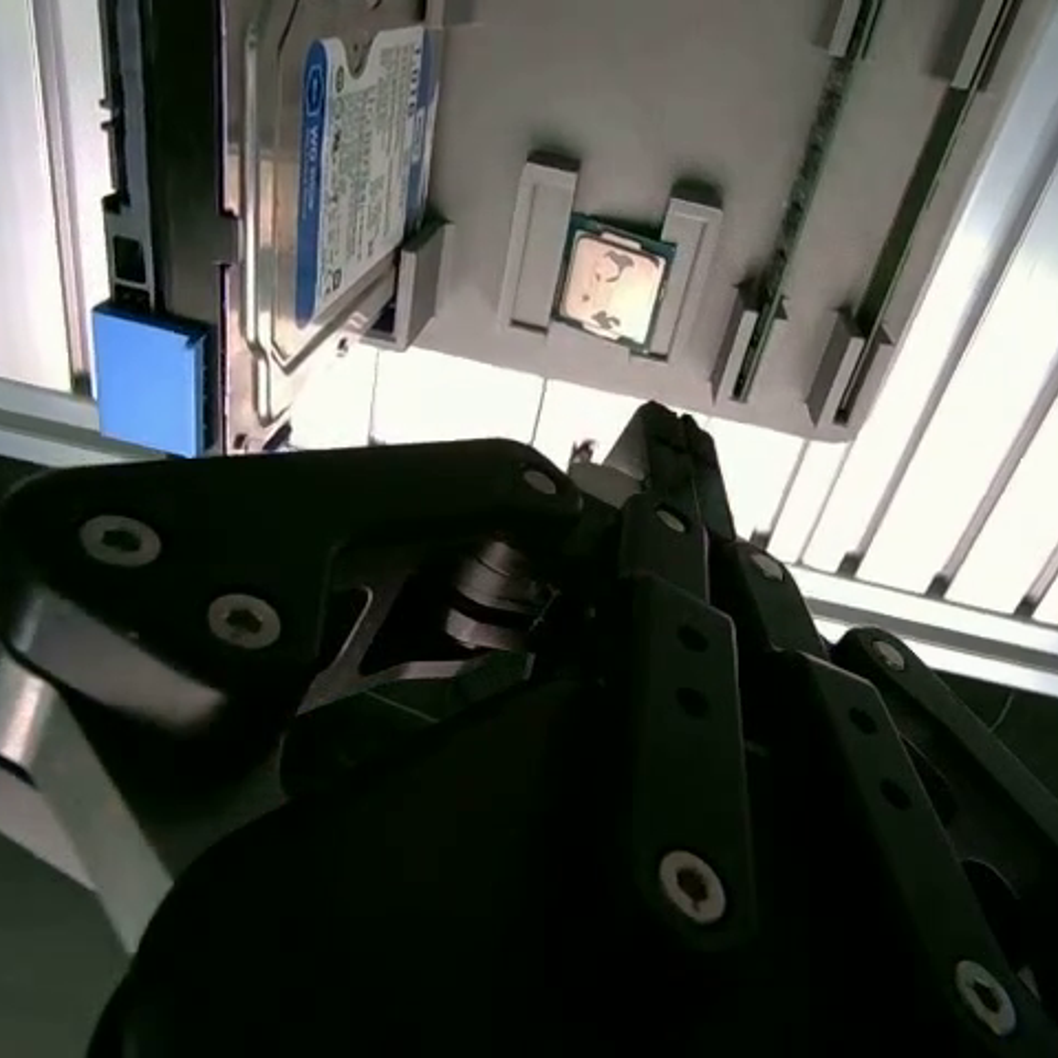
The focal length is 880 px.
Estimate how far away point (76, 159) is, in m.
0.30
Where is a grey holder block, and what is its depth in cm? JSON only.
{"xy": [549, 177], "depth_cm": 27.2}
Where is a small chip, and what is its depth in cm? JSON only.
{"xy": [613, 285], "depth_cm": 29.1}
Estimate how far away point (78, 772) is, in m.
0.07
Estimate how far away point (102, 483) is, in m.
0.08
